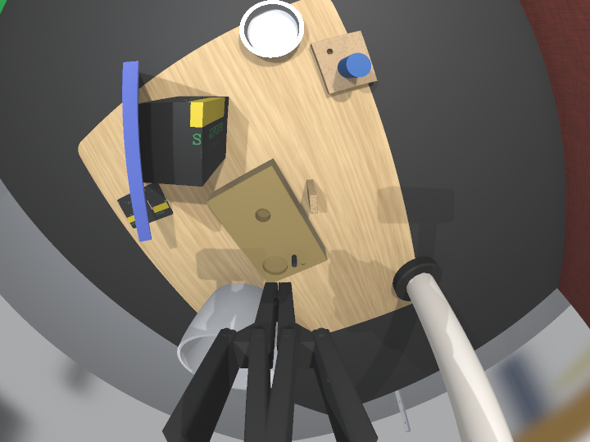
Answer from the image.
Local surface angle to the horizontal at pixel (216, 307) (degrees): 77
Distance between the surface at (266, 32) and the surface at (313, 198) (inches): 7.8
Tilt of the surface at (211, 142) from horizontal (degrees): 90
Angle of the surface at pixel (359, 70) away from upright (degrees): 90
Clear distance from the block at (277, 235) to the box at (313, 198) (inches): 0.6
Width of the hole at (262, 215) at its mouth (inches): 0.8
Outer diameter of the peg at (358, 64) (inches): 1.0
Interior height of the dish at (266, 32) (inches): 0.7
